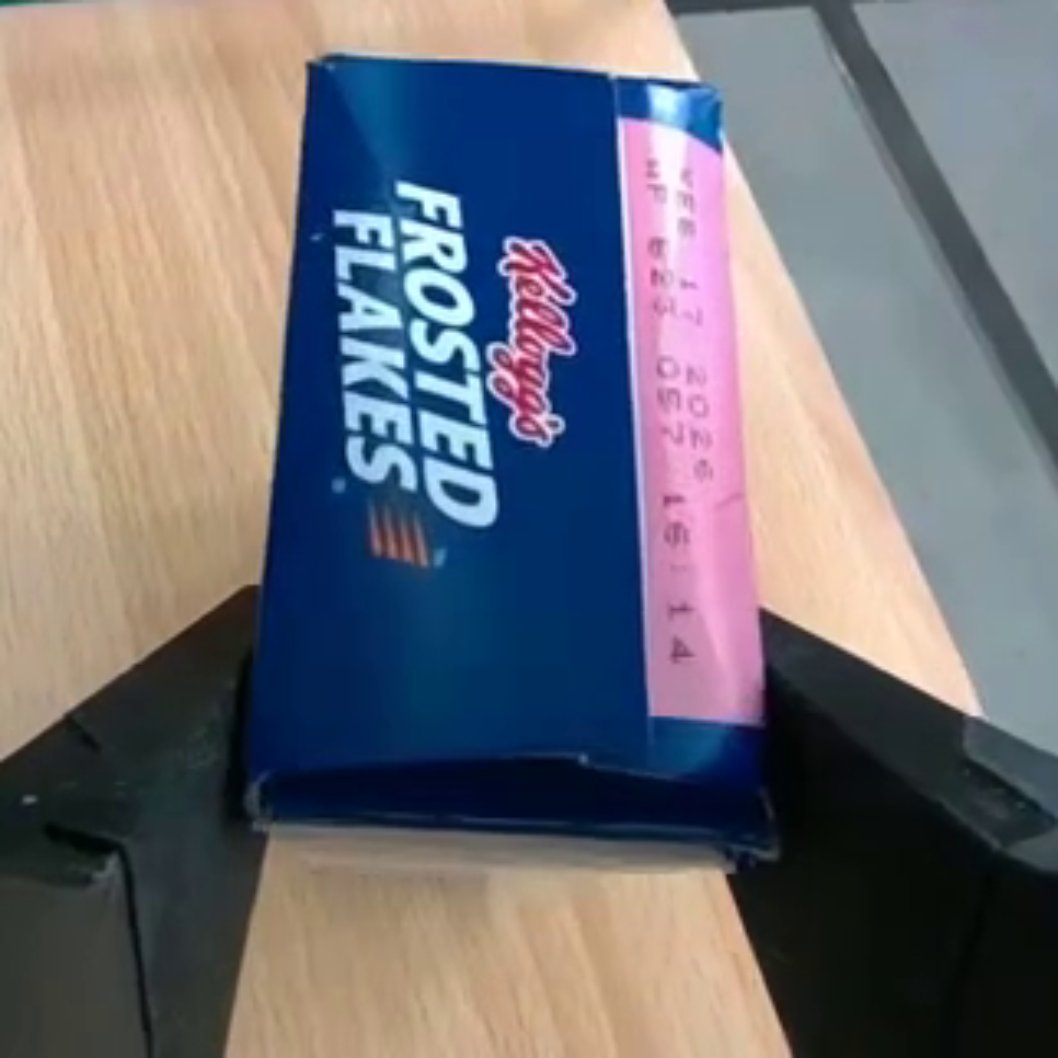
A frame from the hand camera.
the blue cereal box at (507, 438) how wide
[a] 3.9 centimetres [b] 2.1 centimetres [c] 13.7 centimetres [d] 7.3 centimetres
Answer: a
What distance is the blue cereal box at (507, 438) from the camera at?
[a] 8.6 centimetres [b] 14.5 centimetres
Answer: a
